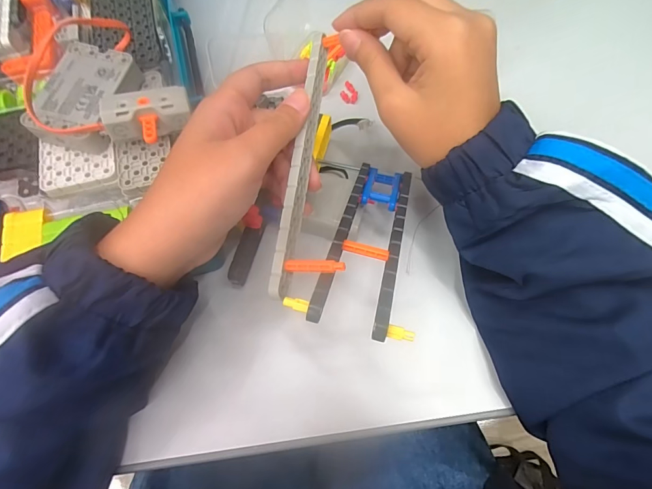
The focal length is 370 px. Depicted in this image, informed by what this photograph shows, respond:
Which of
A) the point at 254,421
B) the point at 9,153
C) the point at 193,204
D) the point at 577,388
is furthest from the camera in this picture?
the point at 9,153

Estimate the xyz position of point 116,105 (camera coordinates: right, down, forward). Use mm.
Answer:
(-133, -88, 231)

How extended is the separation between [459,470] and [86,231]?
358 millimetres

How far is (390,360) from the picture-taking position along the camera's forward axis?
247 mm

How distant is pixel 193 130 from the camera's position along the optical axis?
0.608ft

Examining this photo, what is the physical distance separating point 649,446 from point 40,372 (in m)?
0.29

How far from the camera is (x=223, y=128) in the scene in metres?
0.19

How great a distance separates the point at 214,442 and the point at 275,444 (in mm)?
38

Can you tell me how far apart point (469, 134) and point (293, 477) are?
36.4 cm

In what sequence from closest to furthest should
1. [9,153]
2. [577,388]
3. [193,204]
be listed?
[193,204]
[577,388]
[9,153]

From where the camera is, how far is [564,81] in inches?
17.96

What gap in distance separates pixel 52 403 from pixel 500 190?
24.1 centimetres

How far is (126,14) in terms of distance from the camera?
0.31 m

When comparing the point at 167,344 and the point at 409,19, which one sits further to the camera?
the point at 167,344

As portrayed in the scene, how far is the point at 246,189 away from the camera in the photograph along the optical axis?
18.9cm

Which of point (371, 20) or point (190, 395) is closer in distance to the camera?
point (371, 20)

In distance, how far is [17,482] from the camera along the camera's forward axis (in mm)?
172

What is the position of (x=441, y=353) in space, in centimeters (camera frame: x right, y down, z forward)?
(7.9, 7.4, 24.9)

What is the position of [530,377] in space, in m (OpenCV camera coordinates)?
(0.121, 0.079, 0.217)

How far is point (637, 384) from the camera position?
0.18 meters

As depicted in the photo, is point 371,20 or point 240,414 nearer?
point 371,20

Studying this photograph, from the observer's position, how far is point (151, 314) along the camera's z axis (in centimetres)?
18.7

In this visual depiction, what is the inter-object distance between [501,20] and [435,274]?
0.43 meters
